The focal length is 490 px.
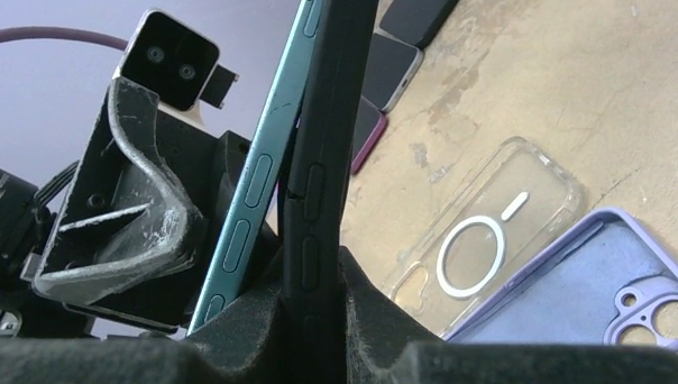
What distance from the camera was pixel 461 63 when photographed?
0.42 meters

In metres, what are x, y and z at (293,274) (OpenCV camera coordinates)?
(-0.009, 0.017, 0.097)

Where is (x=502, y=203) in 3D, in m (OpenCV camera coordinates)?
(0.101, 0.007, 0.307)

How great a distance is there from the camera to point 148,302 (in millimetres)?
186

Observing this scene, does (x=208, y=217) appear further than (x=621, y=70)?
No

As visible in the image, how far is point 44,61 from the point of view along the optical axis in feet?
1.89

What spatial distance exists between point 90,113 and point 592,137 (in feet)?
1.86

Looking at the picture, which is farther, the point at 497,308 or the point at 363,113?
the point at 363,113

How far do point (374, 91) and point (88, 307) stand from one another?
0.40m

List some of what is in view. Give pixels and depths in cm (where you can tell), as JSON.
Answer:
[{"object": "clear case", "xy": [491, 238]}, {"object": "black phone case", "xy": [328, 154], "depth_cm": 9.9}]

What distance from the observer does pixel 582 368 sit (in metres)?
0.03

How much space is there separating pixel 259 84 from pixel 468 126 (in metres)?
0.38

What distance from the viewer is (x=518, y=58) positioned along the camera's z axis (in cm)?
35.5

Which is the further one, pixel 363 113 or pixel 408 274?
pixel 363 113

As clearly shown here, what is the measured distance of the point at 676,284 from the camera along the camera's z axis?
0.660ft

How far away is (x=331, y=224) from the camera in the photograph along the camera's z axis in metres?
0.10

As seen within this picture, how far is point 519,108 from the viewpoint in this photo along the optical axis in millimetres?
333

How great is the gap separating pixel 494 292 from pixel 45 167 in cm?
57.2
